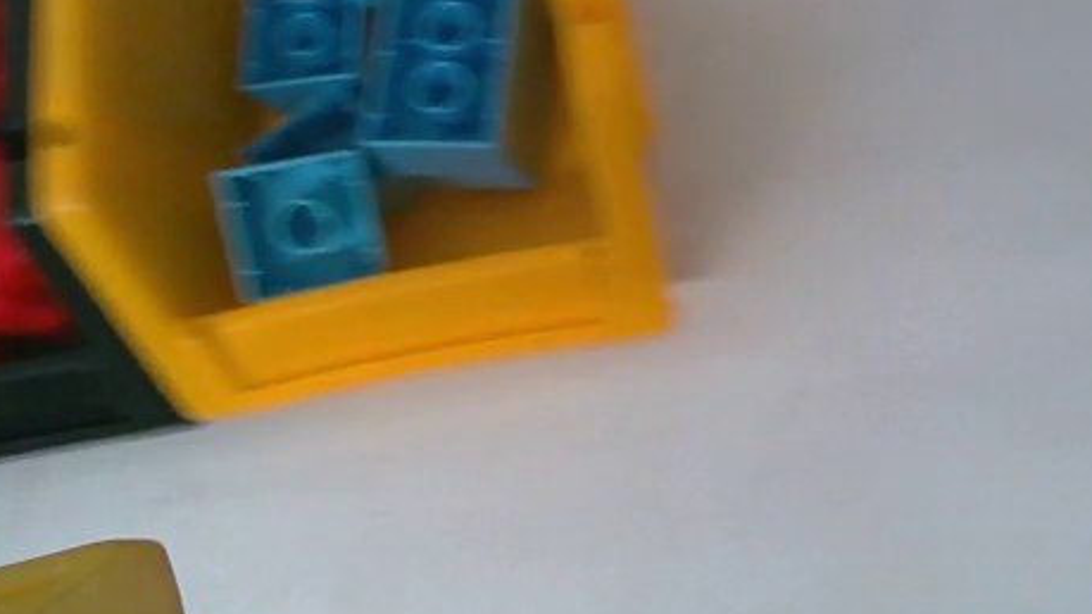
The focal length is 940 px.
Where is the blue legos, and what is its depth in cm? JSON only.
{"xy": [384, 46], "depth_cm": 22.1}
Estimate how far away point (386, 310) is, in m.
0.212
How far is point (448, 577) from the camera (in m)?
0.237
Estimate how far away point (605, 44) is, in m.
0.181
